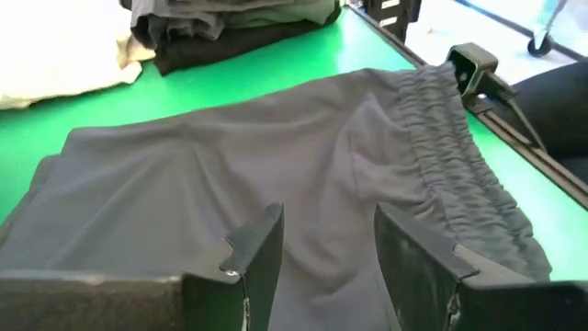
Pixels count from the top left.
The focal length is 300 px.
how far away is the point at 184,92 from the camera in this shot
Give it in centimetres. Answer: 42.3 centimetres.
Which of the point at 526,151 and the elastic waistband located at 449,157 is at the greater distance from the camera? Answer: The point at 526,151.
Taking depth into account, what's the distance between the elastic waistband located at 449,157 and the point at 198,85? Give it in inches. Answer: 13.8 inches.
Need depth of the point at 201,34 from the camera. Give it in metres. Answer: 0.437 metres.
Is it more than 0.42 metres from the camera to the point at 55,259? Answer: No.
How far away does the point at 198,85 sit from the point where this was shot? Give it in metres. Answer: 0.431 metres.
